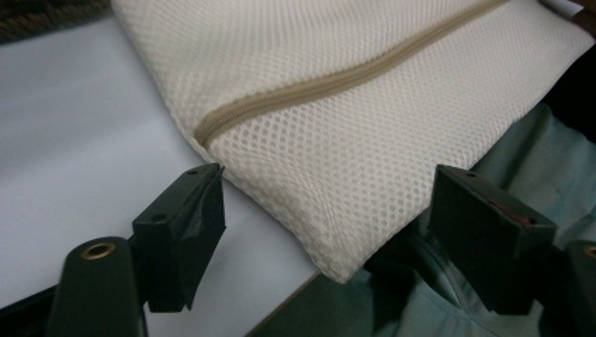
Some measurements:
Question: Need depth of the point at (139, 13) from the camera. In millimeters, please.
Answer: 142

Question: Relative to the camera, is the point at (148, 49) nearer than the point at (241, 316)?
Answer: No

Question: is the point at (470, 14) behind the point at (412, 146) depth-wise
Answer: Yes

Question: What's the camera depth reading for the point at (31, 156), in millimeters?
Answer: 108

